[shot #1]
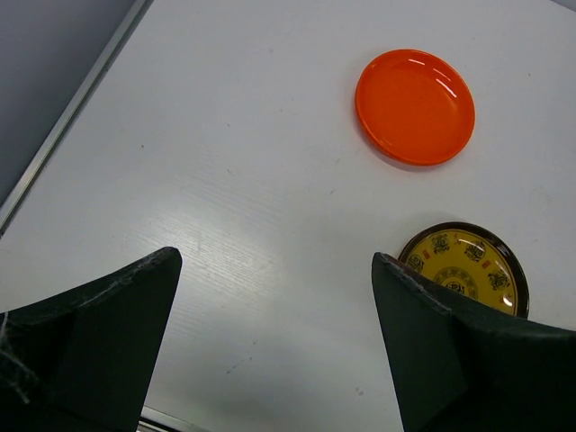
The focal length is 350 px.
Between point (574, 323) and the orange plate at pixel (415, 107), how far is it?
31.2cm
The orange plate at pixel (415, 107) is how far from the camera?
43.4cm
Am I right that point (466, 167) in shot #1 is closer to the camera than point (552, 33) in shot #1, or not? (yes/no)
Yes
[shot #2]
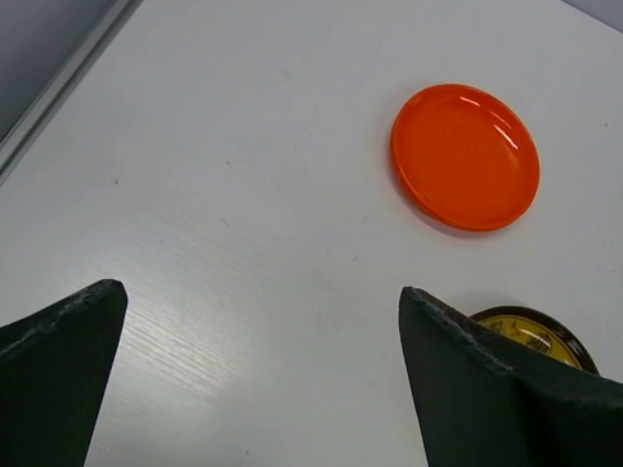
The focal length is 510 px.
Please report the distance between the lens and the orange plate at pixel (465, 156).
49.9cm
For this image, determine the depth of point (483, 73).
54.8cm
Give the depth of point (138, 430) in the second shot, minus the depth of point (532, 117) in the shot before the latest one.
-10.4cm
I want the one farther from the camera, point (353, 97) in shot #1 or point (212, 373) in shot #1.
Point (353, 97) in shot #1
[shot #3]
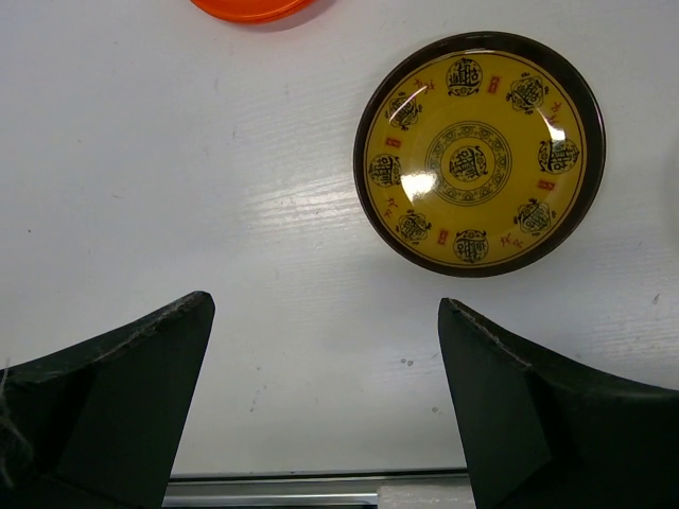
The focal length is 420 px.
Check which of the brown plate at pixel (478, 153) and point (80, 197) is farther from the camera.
Point (80, 197)
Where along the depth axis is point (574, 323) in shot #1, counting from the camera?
40.2cm
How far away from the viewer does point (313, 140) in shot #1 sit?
41.0cm
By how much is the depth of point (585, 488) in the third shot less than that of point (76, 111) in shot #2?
35.9cm
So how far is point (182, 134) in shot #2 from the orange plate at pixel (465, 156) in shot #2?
26.9cm
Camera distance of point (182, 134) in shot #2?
44.0cm
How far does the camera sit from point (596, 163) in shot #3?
24.6cm
